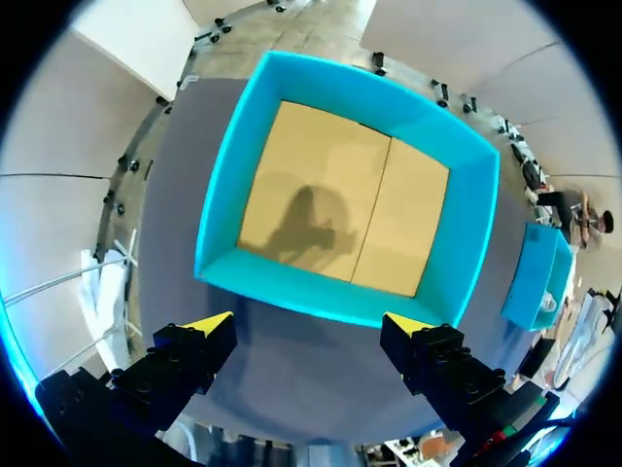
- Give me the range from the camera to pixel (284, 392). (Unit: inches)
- Roughly 15.7 inches.
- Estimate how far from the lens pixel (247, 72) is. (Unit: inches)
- Roughly 36.1 inches.
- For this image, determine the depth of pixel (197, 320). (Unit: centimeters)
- Roughly 36.7 centimeters.
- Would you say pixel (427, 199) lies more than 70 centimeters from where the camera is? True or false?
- False.
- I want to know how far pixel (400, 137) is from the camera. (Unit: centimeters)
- Roughly 31.5 centimeters.
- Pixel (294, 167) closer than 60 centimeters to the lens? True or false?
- True.
